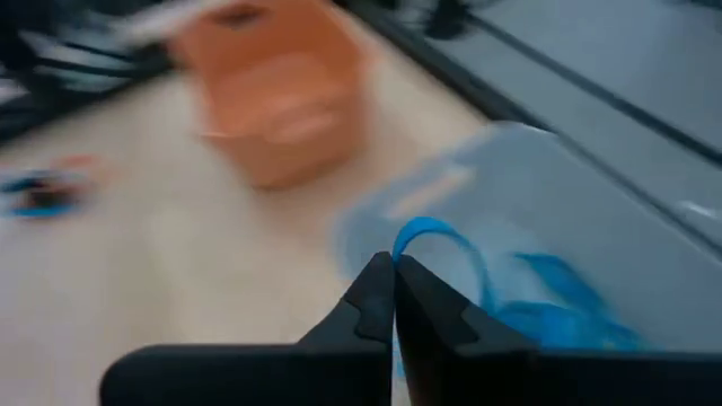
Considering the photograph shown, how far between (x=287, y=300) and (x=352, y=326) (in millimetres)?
204

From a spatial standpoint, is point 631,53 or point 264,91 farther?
point 631,53

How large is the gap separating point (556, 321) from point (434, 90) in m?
0.24

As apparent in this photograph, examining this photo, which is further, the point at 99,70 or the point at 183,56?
the point at 99,70

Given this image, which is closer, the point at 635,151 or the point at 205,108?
the point at 205,108

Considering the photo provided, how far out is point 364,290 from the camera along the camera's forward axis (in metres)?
0.08

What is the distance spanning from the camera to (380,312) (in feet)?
0.23

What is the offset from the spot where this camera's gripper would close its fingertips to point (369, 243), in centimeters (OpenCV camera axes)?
(-0.7, 0.4, 10.7)

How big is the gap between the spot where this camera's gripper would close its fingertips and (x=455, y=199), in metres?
0.14

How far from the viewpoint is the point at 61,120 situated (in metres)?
0.42

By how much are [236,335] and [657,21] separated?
7.493 ft

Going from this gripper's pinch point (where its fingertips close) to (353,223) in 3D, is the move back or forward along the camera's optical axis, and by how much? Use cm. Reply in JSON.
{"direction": "forward", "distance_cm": 8.7}

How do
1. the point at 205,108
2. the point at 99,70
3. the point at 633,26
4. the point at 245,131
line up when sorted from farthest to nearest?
the point at 633,26
the point at 99,70
the point at 205,108
the point at 245,131

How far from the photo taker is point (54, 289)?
0.944 feet

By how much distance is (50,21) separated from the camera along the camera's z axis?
0.40 meters

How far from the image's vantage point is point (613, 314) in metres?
0.21

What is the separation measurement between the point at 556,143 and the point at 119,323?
313mm

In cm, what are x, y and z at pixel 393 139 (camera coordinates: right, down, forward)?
(2.7, -5.9, 33.1)

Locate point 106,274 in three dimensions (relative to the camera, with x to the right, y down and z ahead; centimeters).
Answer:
(-20.5, 5.5, 29.0)

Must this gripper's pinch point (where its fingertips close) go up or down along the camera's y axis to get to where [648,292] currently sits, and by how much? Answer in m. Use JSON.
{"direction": "down", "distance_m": 0.027}

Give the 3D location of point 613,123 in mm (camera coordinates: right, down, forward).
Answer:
(948, -311, 1380)

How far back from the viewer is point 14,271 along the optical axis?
30.4 centimetres

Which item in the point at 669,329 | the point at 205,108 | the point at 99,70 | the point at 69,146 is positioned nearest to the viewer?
the point at 669,329

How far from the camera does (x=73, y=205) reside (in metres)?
0.34

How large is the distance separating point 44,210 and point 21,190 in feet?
0.09

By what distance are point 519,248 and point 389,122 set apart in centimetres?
16.5

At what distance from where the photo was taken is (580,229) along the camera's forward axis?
20.9 cm
